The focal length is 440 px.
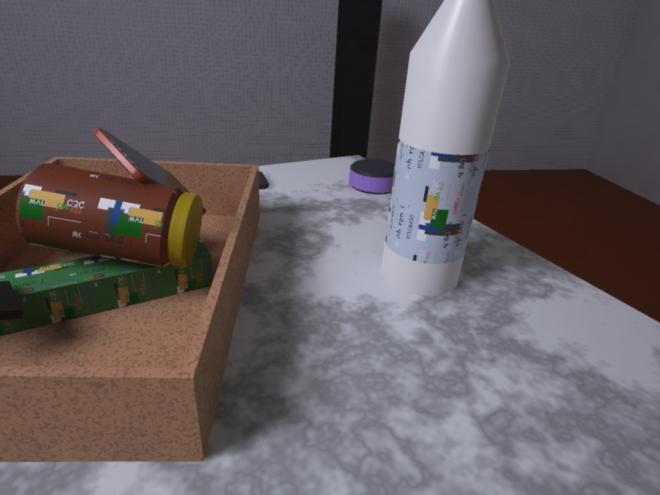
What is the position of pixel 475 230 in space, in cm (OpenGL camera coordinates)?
(20.5, 2.4, -62.1)

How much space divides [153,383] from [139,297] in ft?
0.63

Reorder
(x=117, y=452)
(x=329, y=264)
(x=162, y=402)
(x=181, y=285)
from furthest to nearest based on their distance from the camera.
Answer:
(x=329, y=264) → (x=181, y=285) → (x=117, y=452) → (x=162, y=402)

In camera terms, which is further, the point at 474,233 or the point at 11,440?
the point at 474,233

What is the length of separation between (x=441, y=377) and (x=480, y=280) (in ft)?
0.57

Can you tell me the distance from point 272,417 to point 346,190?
46.5 centimetres

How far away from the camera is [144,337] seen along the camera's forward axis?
385 millimetres

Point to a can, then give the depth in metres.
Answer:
(372, 176), 0.702 metres

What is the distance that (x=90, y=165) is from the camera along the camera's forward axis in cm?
56.8

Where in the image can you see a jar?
(108, 216)

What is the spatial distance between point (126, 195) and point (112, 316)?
4.60 inches

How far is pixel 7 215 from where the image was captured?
18.39 inches

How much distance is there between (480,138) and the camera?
0.40 m

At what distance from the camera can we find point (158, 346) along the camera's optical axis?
1.238ft

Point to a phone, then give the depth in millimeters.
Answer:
(138, 162), 406 millimeters

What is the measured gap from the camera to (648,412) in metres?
0.35

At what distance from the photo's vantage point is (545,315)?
1.488 ft

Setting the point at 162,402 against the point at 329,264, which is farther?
the point at 329,264

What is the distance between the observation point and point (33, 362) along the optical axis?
35.3 centimetres

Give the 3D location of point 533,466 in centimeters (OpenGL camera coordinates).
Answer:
(13.9, -14.9, -30.0)
